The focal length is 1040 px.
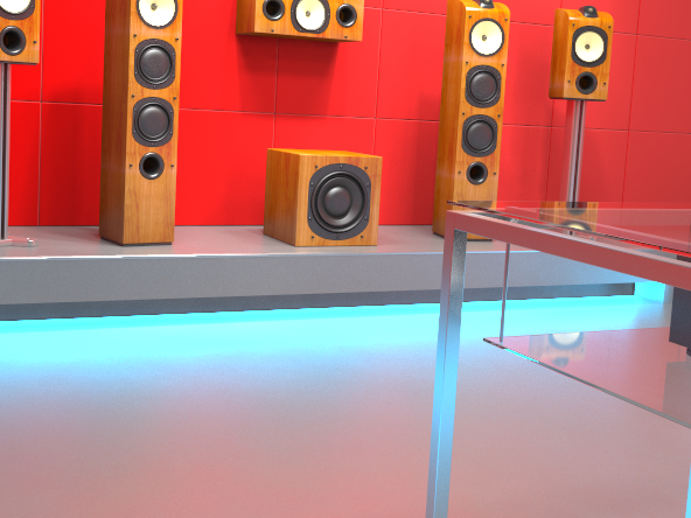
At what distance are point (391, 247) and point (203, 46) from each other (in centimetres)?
118

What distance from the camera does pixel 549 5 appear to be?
507cm

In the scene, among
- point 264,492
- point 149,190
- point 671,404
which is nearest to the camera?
point 671,404

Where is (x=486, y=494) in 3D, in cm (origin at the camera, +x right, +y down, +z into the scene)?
(30, 51, 226)

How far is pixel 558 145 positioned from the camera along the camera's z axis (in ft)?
17.2

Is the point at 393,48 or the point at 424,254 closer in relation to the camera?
the point at 424,254

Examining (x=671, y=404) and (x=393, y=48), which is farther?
(x=393, y=48)

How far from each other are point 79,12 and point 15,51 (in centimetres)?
66

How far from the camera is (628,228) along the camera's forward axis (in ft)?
4.25

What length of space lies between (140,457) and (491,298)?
241 centimetres

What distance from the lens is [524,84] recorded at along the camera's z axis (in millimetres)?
5085

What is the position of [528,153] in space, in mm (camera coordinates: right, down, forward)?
(916, -530, 5163)

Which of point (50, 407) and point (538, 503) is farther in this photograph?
point (50, 407)

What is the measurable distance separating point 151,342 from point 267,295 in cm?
71

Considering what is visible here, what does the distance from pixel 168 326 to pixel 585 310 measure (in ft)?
5.85

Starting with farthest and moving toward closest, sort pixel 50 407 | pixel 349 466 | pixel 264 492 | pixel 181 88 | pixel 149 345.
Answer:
pixel 181 88, pixel 149 345, pixel 50 407, pixel 349 466, pixel 264 492

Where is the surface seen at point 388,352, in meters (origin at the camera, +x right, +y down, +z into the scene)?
(0.14, 0.31, 3.46)

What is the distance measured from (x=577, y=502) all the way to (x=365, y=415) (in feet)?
2.28

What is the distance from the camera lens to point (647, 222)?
4.53ft

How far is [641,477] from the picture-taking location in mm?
2411

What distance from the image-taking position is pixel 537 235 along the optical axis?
4.37 ft

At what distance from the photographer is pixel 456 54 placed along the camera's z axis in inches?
173

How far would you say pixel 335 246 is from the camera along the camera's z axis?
4.09 metres
